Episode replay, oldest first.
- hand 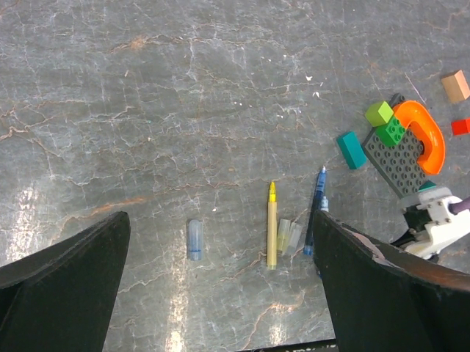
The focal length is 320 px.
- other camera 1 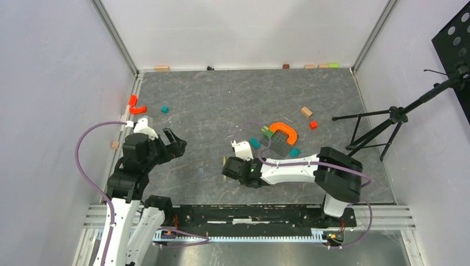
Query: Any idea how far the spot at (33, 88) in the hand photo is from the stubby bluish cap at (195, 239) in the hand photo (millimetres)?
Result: 215
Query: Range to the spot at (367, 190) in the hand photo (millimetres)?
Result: 473
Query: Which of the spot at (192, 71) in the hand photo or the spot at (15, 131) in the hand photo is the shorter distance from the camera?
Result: spot at (15, 131) in the hand photo
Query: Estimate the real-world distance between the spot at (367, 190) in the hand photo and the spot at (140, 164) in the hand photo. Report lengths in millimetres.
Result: 329
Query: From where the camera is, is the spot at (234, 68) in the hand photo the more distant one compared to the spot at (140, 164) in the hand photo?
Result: yes
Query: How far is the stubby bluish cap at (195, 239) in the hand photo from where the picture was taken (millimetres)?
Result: 340
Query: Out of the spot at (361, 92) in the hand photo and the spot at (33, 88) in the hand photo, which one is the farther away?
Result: spot at (361, 92) in the hand photo
